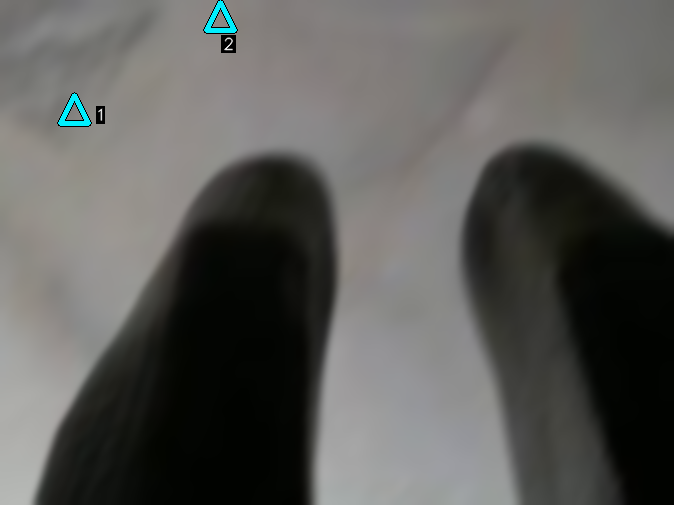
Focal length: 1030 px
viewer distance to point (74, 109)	69 cm
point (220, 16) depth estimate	67 cm
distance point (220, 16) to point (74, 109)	12 cm
